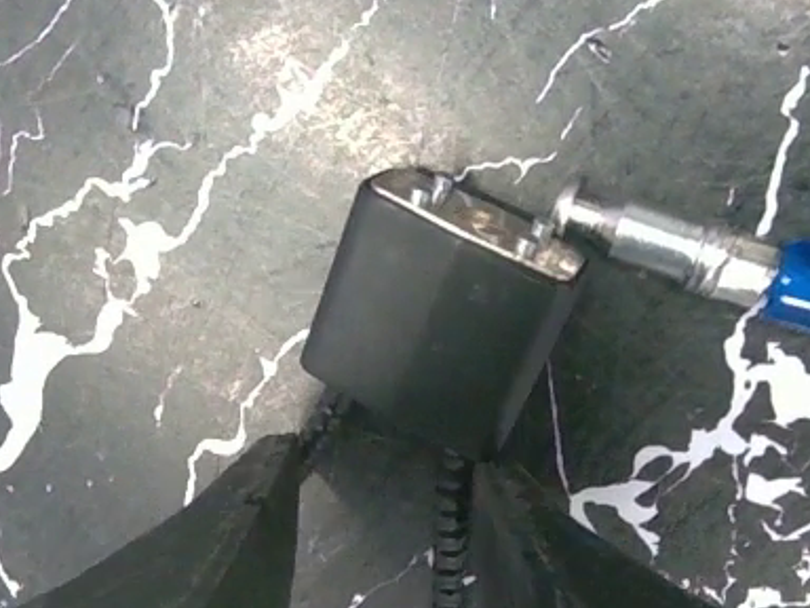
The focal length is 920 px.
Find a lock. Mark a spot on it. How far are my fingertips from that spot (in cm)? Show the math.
Where the fingertips would meet: pixel (382, 459), depth ≈ 14.9 cm
Lock: pixel (448, 298), depth ≈ 12.7 cm
Forward = object depth − fingertip depth = 12.7 − 14.9 = -2.2 cm
Right of the fingertips ≈ 1.0 cm
Down from the fingertips ≈ -2.5 cm
Distance = √(forward² + right² + down²) = √((-2.2)² + 1.0² + (-2.5)²) = 3.5 cm
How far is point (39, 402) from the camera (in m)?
0.166
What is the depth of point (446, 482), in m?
0.153
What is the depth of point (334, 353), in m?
0.136
